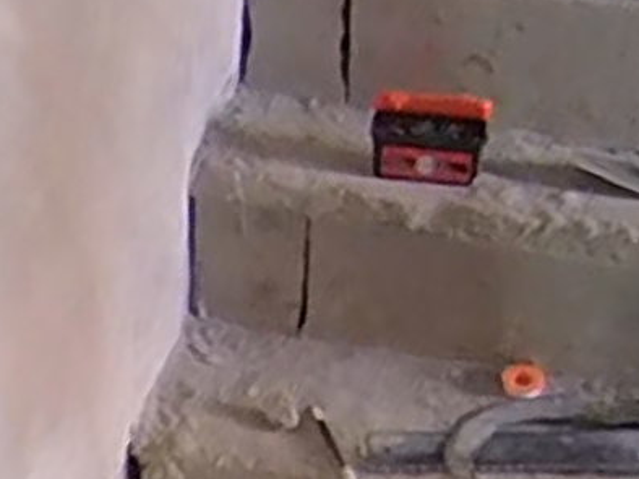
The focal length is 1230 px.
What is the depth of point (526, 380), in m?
1.539
